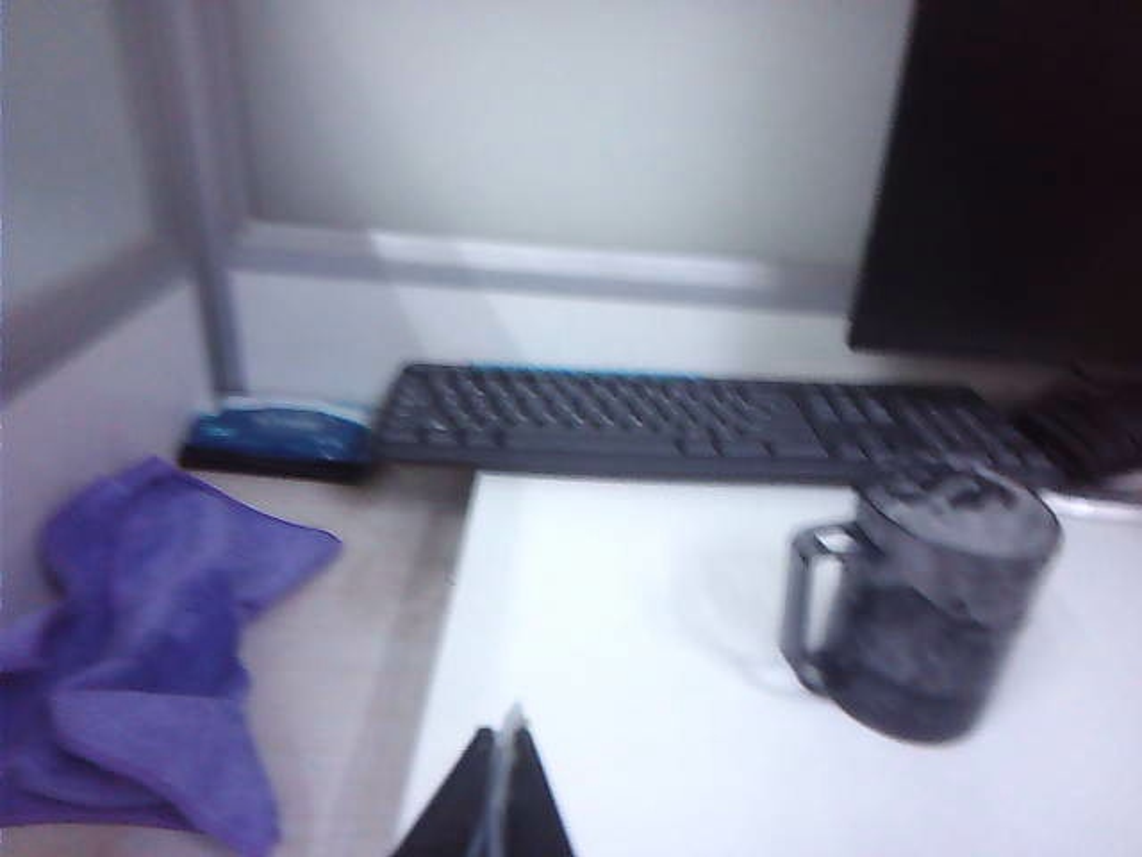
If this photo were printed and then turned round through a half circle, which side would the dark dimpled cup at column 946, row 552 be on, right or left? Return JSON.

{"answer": "left"}

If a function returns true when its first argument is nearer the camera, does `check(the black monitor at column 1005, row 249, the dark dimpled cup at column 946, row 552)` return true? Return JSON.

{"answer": "no"}

